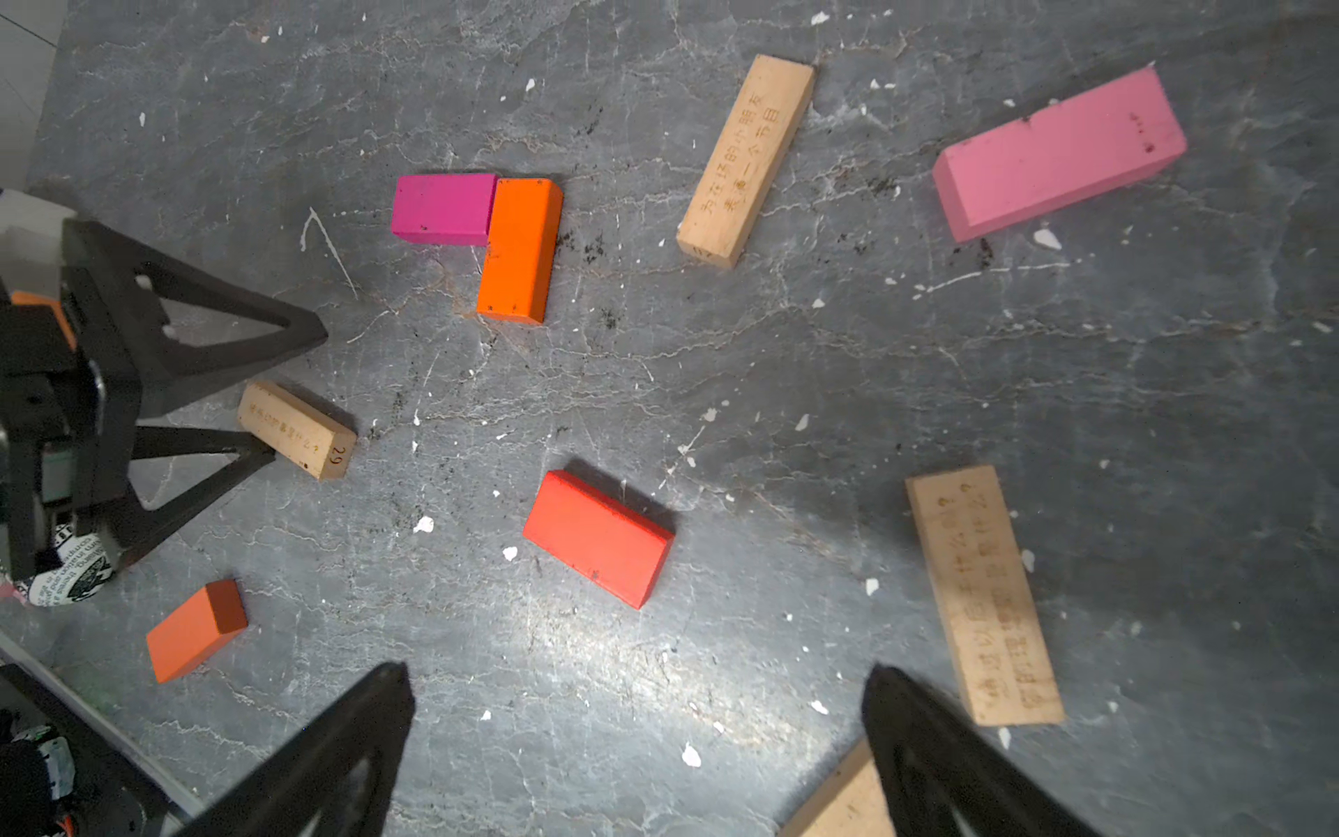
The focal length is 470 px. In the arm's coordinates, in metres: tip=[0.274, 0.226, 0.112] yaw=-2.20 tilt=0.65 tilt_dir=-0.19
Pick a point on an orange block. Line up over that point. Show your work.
Orange block: pixel (520, 250)
Going straight down, the gripper lands at: (725, 581)
Offset right in the image: about -0.090 m
Offset up in the image: about 0.135 m
Image right, in the arm's axes = (cos(yaw), sin(yaw)) = (cos(-2.20), sin(-2.20)) = (-0.589, -0.808)
Image up, in the arm's axes = (-sin(yaw), cos(yaw)) = (0.808, -0.589)
Move = offset right * image right + offset up * image up = -0.090 * (-0.589, -0.808) + 0.135 * (0.808, -0.589) = (0.162, -0.007) m
New position = tip + move = (0.274, 0.226) + (0.162, -0.007) = (0.436, 0.219) m
Distance to move = sqrt(0.162^2 + (-0.007)^2) = 0.162 m
Lined up already (within 0.02 m)? 0.162 >= 0.02, so no
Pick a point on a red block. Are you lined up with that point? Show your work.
Red block: pixel (598, 536)
Going straight down, the gripper lands at: (725, 581)
Offset right in the image: about -0.050 m
Offset up in the image: about 0.017 m
Image right, in the arm's axes = (cos(yaw), sin(yaw)) = (cos(-2.20), sin(-2.20)) = (-0.589, -0.808)
Image up, in the arm's axes = (-sin(yaw), cos(yaw)) = (0.808, -0.589)
Move = offset right * image right + offset up * image up = -0.050 * (-0.589, -0.808) + 0.017 * (0.808, -0.589) = (0.043, 0.030) m
New position = tip + move = (0.274, 0.226) + (0.043, 0.030) = (0.317, 0.256) m
Distance to move = sqrt(0.043^2 + 0.030^2) = 0.052 m
Lined up (within 0.02 m)? 0.052 >= 0.02, so no
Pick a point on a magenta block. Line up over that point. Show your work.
Magenta block: pixel (443, 208)
Going straight down, the gripper lands at: (725, 581)
Offset right in the image: about -0.133 m
Offset up in the image: about 0.161 m
Image right, in the arm's axes = (cos(yaw), sin(yaw)) = (cos(-2.20), sin(-2.20)) = (-0.589, -0.808)
Image up, in the arm's axes = (-sin(yaw), cos(yaw)) = (0.808, -0.589)
Move = offset right * image right + offset up * image up = -0.133 * (-0.589, -0.808) + 0.161 * (0.808, -0.589) = (0.208, 0.013) m
New position = tip + move = (0.274, 0.226) + (0.208, 0.013) = (0.482, 0.239) m
Distance to move = sqrt(0.208^2 + 0.013^2) = 0.208 m
Lined up already (within 0.02 m)? 0.208 >= 0.02, so no
